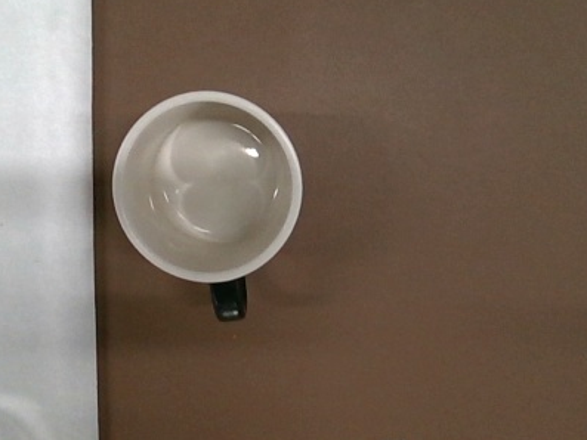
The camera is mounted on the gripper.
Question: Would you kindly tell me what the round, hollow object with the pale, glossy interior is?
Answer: It is a mug, seen from above.

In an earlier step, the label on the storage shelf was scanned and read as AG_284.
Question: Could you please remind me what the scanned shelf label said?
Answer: The shelf label was read as AG_284.

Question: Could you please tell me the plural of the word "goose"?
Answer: It is "geese".

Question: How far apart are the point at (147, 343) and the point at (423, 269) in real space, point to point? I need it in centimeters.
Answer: roughly 19.2 cm

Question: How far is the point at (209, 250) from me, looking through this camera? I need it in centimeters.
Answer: It's roughly 35.2 cm from the lens.

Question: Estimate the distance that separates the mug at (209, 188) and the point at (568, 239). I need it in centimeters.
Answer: Somewhere around 23.5 cm.

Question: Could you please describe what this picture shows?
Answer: The picture shows an empty mug with a pale interior and a black handle, seen from above on a brown surface with a white area along the left side.

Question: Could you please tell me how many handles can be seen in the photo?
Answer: Just one, thank you.

